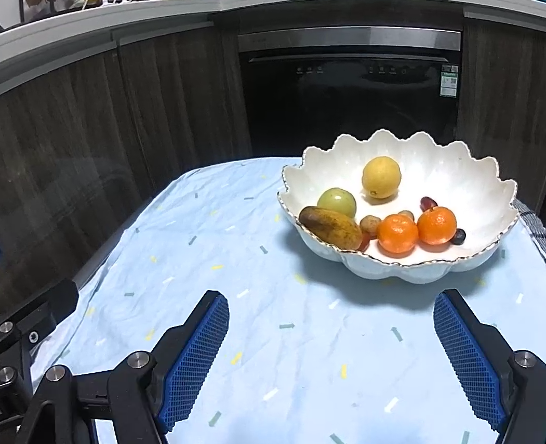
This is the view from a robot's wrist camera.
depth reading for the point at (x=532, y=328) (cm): 21.3
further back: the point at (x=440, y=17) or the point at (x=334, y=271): point at (x=440, y=17)
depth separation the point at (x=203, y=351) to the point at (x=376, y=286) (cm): 21.1
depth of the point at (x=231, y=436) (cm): 20.7
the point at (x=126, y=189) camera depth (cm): 56.5
